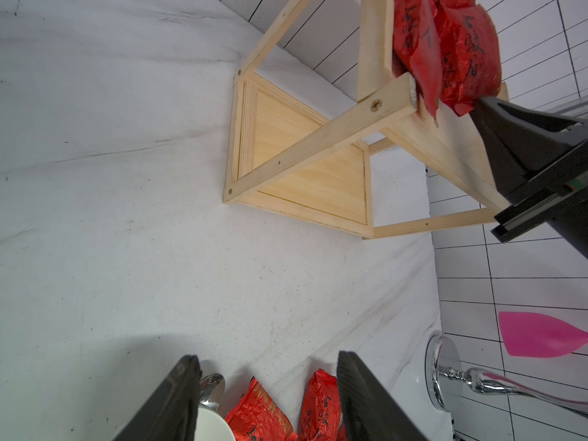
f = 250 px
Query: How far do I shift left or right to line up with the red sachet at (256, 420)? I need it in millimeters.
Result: Left by 7 millimeters.
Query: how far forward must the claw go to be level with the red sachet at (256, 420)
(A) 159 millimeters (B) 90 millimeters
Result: B
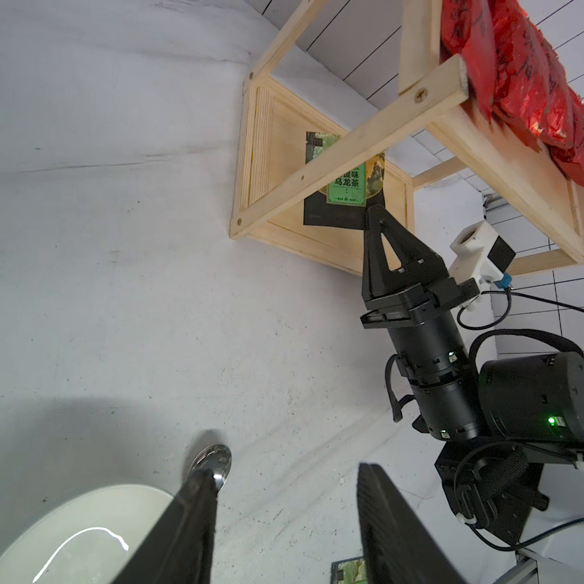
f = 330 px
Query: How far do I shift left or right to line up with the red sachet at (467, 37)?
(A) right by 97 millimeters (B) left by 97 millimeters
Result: A
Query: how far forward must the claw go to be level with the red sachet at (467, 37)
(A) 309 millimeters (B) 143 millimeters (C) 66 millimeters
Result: B
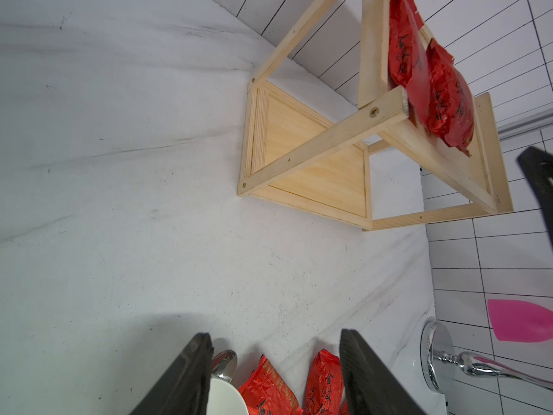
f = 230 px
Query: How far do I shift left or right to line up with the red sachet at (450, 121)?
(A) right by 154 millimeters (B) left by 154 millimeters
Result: A
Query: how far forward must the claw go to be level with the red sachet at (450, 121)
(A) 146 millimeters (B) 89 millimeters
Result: A
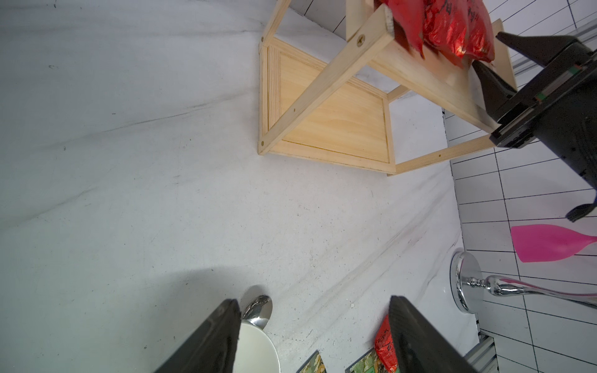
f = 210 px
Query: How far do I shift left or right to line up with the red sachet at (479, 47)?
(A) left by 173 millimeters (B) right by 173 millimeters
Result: B
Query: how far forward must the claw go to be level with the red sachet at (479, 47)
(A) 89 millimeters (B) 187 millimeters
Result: B
